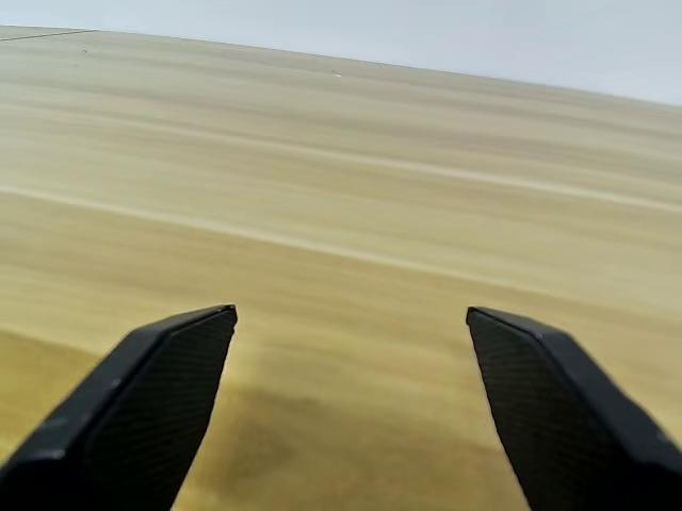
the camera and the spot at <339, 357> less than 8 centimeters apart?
No
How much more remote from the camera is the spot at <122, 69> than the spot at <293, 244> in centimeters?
20.2
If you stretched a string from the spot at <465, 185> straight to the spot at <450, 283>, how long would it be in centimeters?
10.9
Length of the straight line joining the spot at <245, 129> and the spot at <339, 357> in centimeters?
23.2
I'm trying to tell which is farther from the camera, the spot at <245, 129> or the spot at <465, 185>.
spot at <245, 129>
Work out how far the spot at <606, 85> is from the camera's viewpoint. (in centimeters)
44.8
